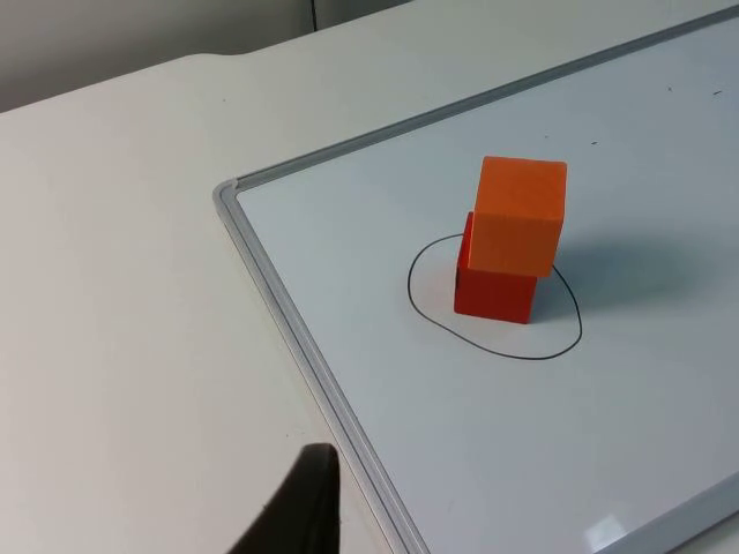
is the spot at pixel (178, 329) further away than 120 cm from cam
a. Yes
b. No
b. No
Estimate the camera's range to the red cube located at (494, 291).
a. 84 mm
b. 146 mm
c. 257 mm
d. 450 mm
d. 450 mm
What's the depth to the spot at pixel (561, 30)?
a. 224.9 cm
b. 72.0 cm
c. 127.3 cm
b. 72.0 cm
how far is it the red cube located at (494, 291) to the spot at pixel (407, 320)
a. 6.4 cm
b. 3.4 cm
a. 6.4 cm
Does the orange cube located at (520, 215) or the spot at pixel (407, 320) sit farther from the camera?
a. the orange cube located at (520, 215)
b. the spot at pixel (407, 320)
b. the spot at pixel (407, 320)
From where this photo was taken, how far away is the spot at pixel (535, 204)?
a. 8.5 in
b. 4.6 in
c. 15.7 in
c. 15.7 in
